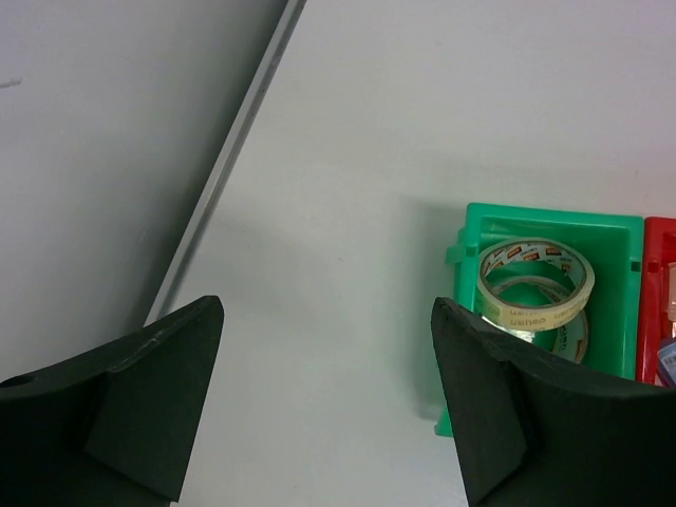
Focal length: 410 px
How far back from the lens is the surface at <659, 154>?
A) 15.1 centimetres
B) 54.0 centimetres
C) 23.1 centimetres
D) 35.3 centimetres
D)
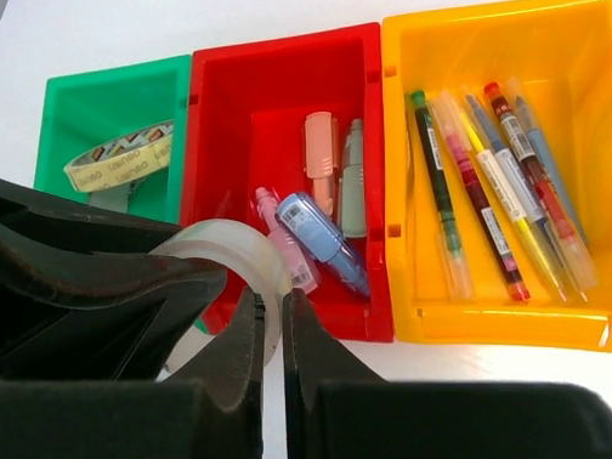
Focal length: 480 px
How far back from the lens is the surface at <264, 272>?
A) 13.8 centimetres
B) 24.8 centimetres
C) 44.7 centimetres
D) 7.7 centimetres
A)
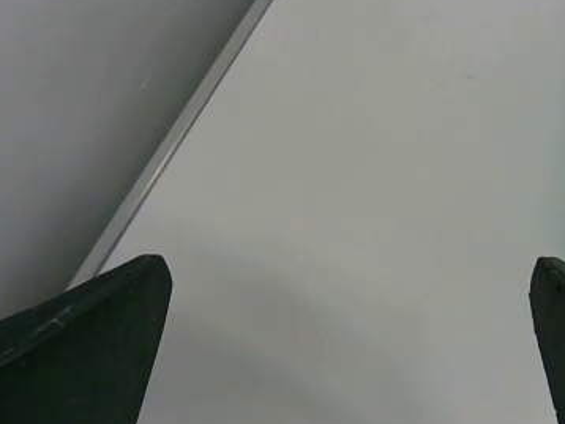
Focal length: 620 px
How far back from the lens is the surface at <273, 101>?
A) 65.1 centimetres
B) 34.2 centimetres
B)
